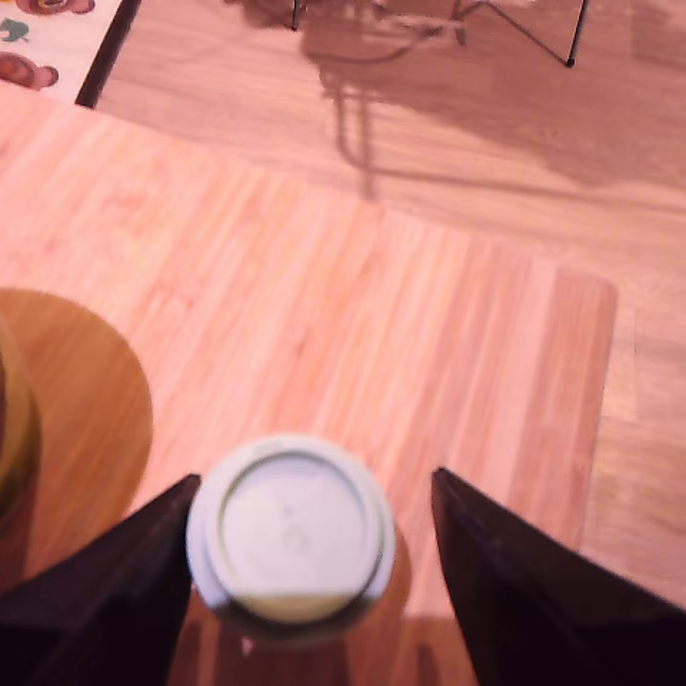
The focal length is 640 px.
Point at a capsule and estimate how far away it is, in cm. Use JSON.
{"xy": [287, 530], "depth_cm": 10.4}
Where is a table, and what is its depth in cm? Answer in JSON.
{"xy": [399, 329], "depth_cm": 17.9}
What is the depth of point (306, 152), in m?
1.21
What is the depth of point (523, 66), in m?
1.38
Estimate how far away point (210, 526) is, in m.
0.10
